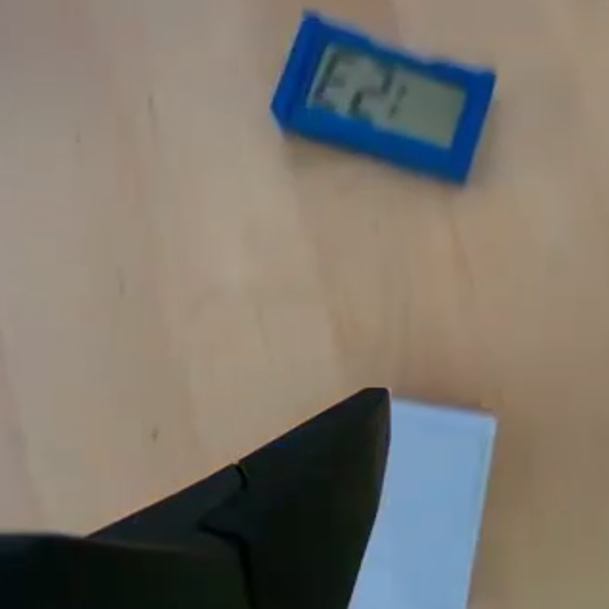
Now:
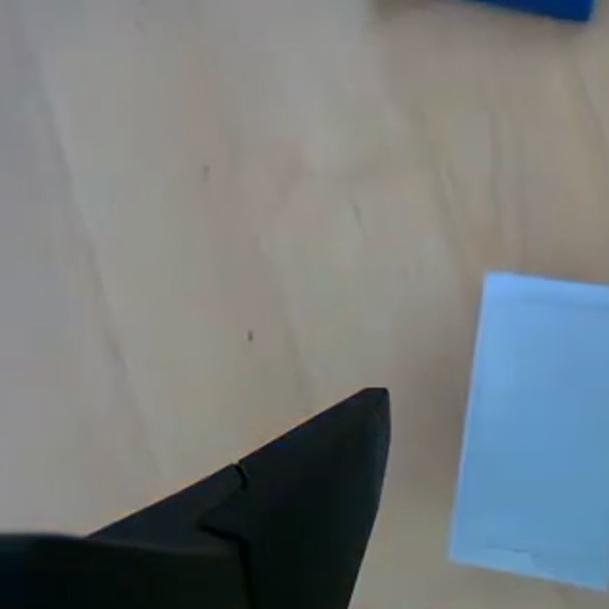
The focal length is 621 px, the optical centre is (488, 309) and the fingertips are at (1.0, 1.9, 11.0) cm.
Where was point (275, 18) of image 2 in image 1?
[203, 161]
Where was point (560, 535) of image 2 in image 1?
out of view
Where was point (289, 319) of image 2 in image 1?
[191, 419]
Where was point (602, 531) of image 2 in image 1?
out of view
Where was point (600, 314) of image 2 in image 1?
[457, 436]
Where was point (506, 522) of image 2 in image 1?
[376, 605]
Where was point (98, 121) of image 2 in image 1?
[24, 232]
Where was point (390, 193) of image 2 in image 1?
[291, 313]
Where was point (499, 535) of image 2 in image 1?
out of view
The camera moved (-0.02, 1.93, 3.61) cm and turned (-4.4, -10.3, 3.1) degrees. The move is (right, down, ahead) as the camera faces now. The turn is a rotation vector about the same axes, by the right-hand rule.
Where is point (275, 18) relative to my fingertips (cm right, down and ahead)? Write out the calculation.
Same point in image 1: (203, 161)
Lens distortion: small
With the camera's turn undone = (203, 161) rotated by (4.4, 10.3, -3.1) degrees = (317, 133)
Disparity in y = 133 - 18 = 115 px
Pixels from centre = 133 - 309 = -176 px
Depth = (focal length · move down - pixels from centre · move ahead) / disparity = (621 · 1.93 - (-176) · 3.61) / 115 = (1198.53 - (-635.36)) / 115 = 1833.89 / 115 = 15.9 cm
Right of the camera = (x - centre x) · depth / focal length = (275 - 488) · 15.9 / 621 = -5.5 cm
Down from the camera = (y - centre y) · depth / focal length = (18 - 309) · 15.9 / 621 = -7.5 cm
From the fingertips = (right, down, depth) - fingertips = (-5.5, -7.5, 15.9) - (1.0, 1.9, 11.0) = (-6.5, -9.4, 4.9) cm
Between the fingers? no
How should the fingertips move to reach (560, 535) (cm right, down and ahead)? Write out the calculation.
Same point in image 1: out of view, so can't triangulate
Depth ≈ 12.9 cm
Right of the camera = (x - centre x) · depth / focal length = (560 - 488) · 12.9 / 621 = 1.5 cm
Down from the camera = (y - centre y) · depth / focal length = (535 - 309) · 12.9 / 621 = 4.7 cm
From the fingertips = (right, down, depth) - fingertips = (1.5, 4.7, 12.9) - (1.0, 1.9, 11.0) = (0.5, 2.8, 1.9) cm
Between the fingers? no
